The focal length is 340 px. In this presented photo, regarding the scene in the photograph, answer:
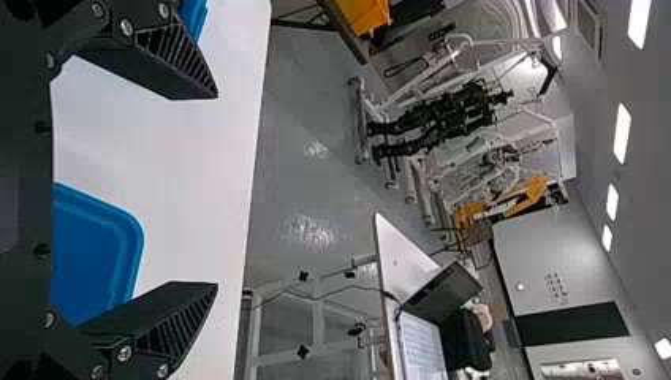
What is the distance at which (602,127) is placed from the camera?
5206 mm

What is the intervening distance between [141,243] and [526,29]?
5.786 metres

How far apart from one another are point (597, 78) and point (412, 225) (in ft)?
11.215

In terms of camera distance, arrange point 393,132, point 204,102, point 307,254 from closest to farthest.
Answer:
1. point 204,102
2. point 307,254
3. point 393,132

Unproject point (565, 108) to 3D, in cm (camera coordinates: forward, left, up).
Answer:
(600.1, -395.9, 141.0)

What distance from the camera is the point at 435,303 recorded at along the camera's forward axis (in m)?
1.121

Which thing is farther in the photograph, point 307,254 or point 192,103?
point 307,254

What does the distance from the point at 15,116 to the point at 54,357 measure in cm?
6.4

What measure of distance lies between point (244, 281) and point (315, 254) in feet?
2.050

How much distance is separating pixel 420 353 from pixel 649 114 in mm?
4548

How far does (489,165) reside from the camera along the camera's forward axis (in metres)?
3.918

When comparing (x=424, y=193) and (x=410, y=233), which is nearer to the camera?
(x=410, y=233)

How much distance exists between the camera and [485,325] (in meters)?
1.745

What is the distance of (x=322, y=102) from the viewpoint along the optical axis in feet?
9.265

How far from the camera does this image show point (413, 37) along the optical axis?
4817mm

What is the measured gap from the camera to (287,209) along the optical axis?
1.949 meters

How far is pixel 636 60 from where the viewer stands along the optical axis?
3702 millimetres

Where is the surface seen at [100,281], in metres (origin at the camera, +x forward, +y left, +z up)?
(0.266, 0.188, -0.072)

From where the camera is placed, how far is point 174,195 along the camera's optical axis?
41.6 centimetres

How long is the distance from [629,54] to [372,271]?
12.554 ft

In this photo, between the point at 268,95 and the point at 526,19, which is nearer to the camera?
the point at 268,95

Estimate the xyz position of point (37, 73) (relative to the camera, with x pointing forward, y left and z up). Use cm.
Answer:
(8.9, 7.9, 3.0)

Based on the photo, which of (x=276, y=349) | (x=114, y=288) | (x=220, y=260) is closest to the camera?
(x=114, y=288)
